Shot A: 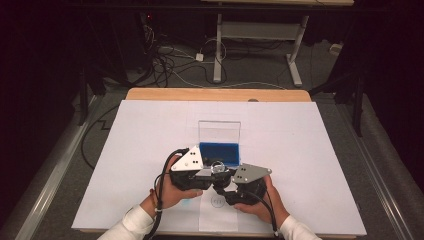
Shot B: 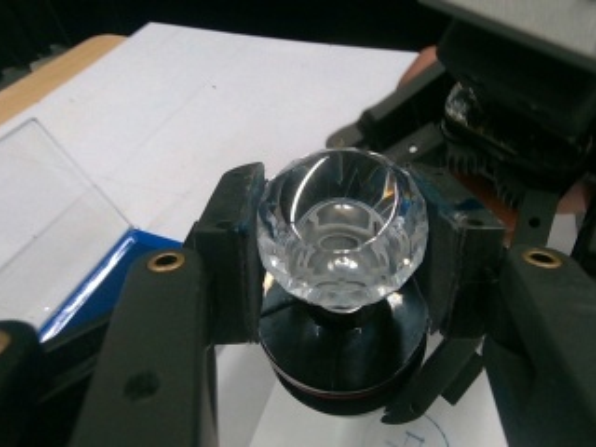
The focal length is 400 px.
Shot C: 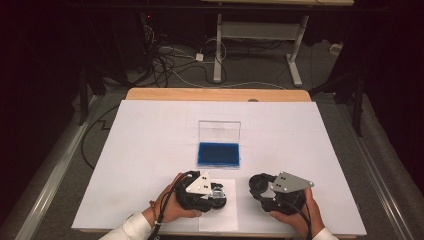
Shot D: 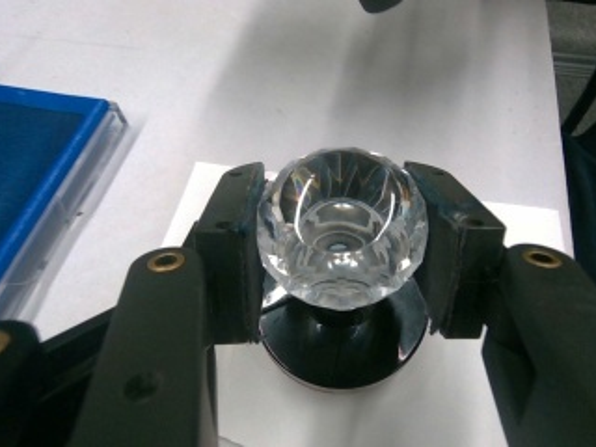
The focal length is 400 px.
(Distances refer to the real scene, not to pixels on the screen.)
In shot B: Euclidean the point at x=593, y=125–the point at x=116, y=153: 34 centimeters
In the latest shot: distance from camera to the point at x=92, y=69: 21 centimeters
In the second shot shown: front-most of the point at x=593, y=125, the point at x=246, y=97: The point at x=593, y=125
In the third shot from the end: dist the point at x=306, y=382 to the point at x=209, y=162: 26 centimeters
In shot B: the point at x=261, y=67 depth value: 44 centimeters
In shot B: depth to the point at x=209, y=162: 33 centimeters
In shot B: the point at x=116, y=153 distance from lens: 35 centimeters
